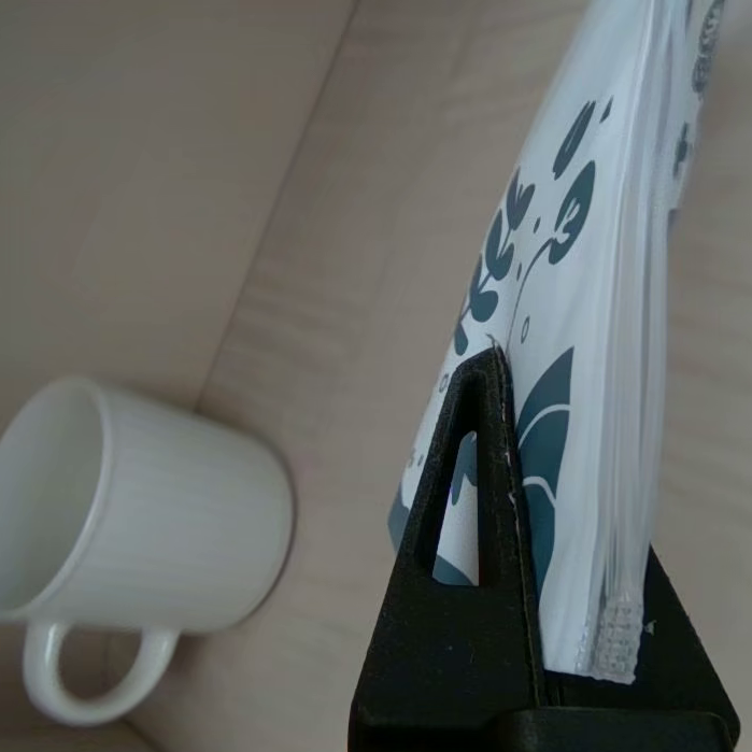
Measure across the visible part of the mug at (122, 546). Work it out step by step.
Real size ≈ 12.1 cm
Edges: (54, 717), (177, 410)
Size in the image = sqrt((177 - 54)^2 + (717 - 410)^2) = 331 px
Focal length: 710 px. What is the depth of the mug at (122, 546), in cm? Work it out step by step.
Depth = focal length * real size / size in the image = 710 * 12.1 / 331 = 26.0 cm
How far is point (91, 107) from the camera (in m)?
0.33
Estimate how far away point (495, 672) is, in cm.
7.3
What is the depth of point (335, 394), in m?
0.33
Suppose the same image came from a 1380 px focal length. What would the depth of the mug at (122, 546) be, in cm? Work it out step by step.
Depth = focal length * real size / size in the image = 1380 * 12.1 / 331 = 50.4 cm
